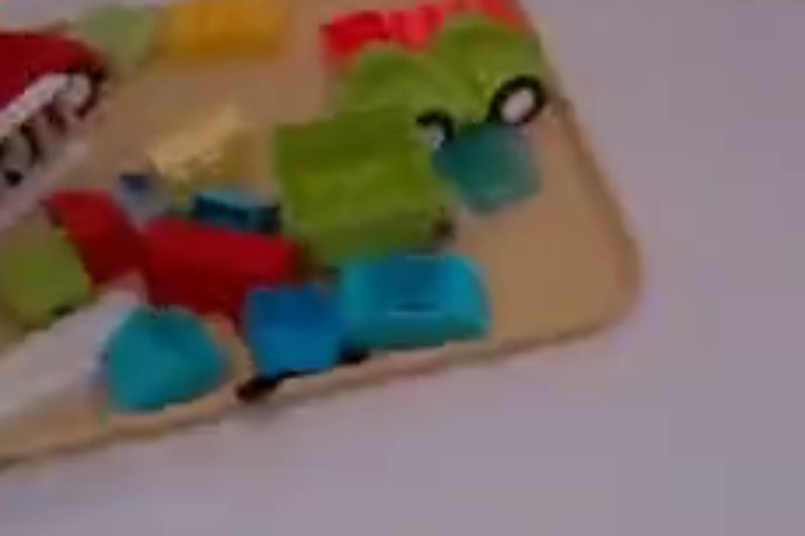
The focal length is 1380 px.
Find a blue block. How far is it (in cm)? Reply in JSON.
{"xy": [404, 299], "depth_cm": 55.0}
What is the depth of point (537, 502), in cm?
50.7
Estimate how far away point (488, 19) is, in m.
0.678
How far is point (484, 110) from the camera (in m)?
0.639
